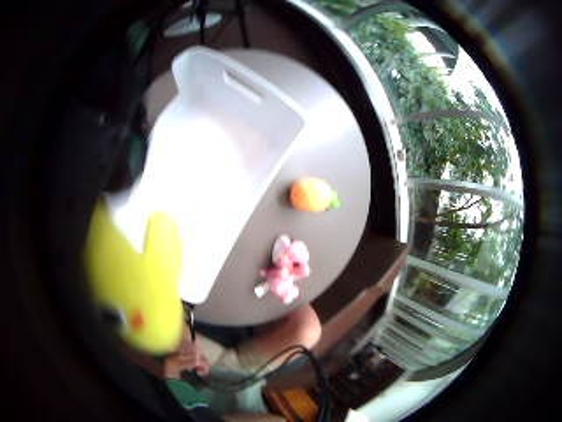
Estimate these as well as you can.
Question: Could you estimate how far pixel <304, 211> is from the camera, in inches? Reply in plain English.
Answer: 15.1 inches, roughly.

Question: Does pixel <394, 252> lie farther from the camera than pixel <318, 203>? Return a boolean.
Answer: true

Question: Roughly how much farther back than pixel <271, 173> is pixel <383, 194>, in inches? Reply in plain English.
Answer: 38.8 inches behind.

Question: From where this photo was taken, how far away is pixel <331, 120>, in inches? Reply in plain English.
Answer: About 15.0 inches.

